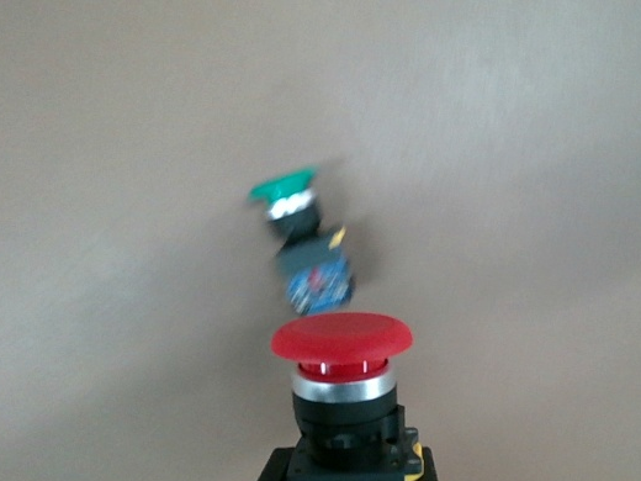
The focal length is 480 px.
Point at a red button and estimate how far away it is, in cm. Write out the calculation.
Pixel: (337, 345)
Edge pixels: (271, 347), (408, 347)
Span in the image = 408 - 271 = 137 px
Real span ≈ 3.8 cm
Distance = focal length · real span / span in the image = 480 · 3.8 / 137 = 13.3 cm
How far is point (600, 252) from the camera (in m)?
0.295
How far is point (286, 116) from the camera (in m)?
0.275
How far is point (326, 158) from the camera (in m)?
0.281
